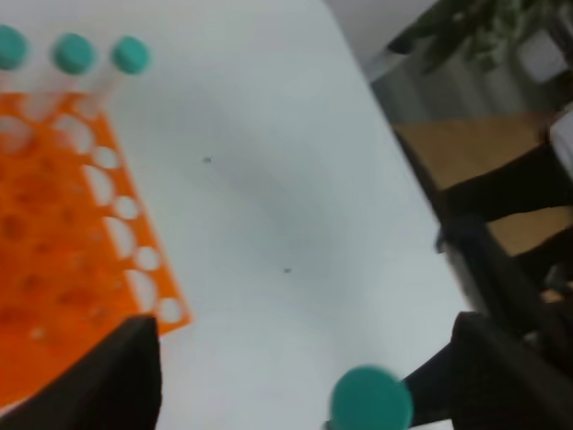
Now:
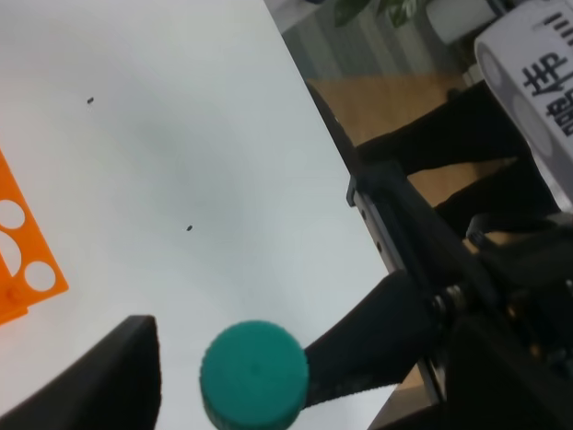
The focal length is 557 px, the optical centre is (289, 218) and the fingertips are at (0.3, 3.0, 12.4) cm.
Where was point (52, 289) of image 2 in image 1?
[179, 321]
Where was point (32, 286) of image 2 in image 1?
[164, 319]
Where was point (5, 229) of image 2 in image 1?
[145, 270]
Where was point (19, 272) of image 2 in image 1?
[154, 306]
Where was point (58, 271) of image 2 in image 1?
[186, 306]
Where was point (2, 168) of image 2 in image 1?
[143, 219]
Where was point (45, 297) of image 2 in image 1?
[174, 328]
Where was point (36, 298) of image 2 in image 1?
[167, 329]
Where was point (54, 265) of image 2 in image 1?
[183, 301]
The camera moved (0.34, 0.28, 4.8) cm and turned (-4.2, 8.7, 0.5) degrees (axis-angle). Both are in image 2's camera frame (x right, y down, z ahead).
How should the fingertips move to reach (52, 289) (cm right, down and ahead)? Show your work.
Match in image 1: (179, 321)
Lens distortion: small
Corrected for the turn = (179, 321) rotated by (4.2, -8.7, -0.5) degrees = (90, 284)
Shift in x = 90 - 52 = 38 px
Pixels from centre = 90 - 289 = -199 px
Depth = (focal length * move right - pixels from centre * move ahead) / shift = (557 * 0.34 - (-199) * 4.8) / 38 = (189.38 - (-955.2)) / 38 = 1144.58 / 38 = 30.1 cm
Right of the camera = (x - centre x) * depth / focal length = (52 - 289) * 30.1 / 557 = -12.8 cm
Down from the camera = (y - centre y) * depth / focal length = (289 - 218) * 30.1 / 557 = 3.8 cm
From the fingertips = (right, down, depth) - fingertips = (-12.8, 3.8, 30.1) - (0.3, 3.0, 12.4) = (-13.1, 0.8, 17.7) cm
Between the fingers? no
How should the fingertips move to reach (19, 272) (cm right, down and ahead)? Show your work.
Match in image 1: (154, 306)
Lens distortion: small
Corrected for the turn = (154, 306) rotated by (4.2, -8.7, -0.5) degrees = (63, 269)
Shift in x = 63 - 19 = 44 px
Pixels from centre = 63 - 289 = -226 px
Depth = (focal length * move right - pixels from centre * move ahead) / shift = (557 * 0.34 - (-226) * 4.8) / 44 = (189.38 - (-1084.8)) / 44 = 1274.18 / 44 = 29.0 cm
Right of the camera ~ -13.8 cm
Down from the camera ~ 2.8 cm
From the fingertips = (right, down, depth) - fingertips = (-13.8, 2.8, 29.0) - (0.3, 3.0, 12.4) = (-14.1, -0.2, 16.6) cm
Between the fingers? no
